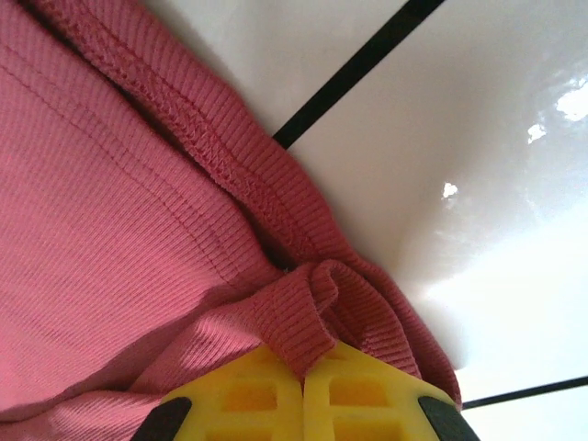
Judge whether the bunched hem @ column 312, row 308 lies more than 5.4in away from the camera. no
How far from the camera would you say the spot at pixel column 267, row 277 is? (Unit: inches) approx. 3.4in
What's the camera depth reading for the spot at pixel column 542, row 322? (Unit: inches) approx. 3.4in
